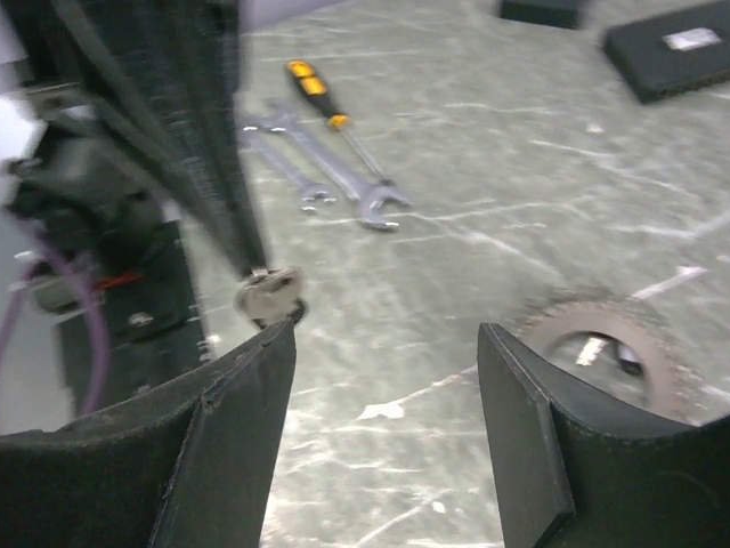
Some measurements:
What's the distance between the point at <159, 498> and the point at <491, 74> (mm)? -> 573
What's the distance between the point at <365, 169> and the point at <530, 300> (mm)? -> 214
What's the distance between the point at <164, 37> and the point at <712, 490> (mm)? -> 158
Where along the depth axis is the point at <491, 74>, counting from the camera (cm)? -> 55
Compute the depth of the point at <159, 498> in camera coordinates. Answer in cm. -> 7
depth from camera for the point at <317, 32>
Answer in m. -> 0.62
